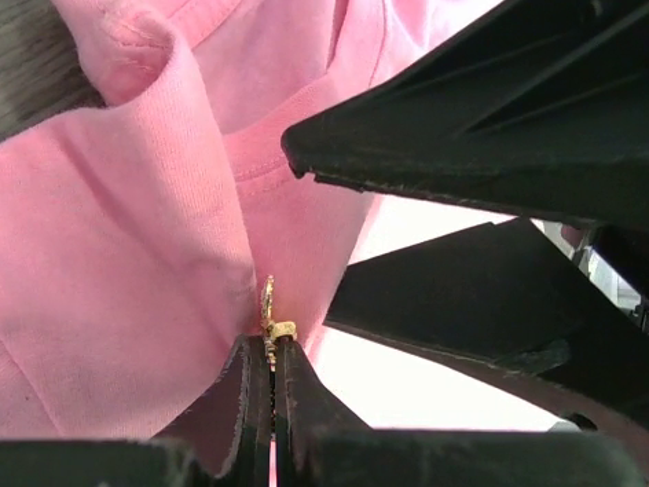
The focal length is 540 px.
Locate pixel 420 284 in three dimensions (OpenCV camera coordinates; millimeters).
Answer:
(27, 12, 158)

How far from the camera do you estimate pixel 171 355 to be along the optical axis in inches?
6.01

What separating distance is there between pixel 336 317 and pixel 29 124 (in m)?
0.093

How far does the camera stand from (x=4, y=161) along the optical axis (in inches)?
4.74

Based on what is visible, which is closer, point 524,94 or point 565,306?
point 524,94

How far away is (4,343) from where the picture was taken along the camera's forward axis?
0.120m

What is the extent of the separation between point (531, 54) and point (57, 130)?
0.110 meters

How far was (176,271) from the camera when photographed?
14.6 cm

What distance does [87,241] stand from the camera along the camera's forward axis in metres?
0.134

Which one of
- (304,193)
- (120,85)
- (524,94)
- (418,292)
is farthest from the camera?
(304,193)

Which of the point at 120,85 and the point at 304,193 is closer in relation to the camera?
the point at 120,85

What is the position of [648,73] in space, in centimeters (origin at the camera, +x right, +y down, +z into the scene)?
(6.3, -3.3, 11.3)

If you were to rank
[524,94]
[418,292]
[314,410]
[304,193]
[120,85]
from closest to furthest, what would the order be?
1. [314,410]
2. [524,94]
3. [120,85]
4. [418,292]
5. [304,193]

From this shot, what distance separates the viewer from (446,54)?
0.411 feet

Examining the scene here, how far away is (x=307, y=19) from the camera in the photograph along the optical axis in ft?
0.620

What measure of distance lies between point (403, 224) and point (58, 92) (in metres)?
0.175

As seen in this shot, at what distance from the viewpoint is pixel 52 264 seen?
0.129 meters

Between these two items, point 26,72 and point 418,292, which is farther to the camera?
point 418,292

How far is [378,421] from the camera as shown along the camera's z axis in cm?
27.7

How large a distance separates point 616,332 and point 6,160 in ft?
0.513

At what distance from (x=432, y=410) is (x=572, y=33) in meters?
0.254

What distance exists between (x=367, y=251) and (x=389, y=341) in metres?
0.095

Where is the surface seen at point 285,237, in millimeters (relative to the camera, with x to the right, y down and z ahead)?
(-12, -2, 169)
